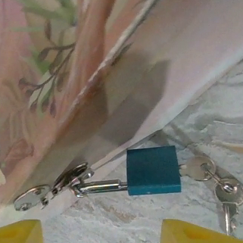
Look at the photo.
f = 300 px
Along the gripper's pointing direction, the padlock at (154, 170) lies ahead of the fingertips by 0.05 meters.
To bring the tool in line with the padlock at (154, 170), nudge it right.
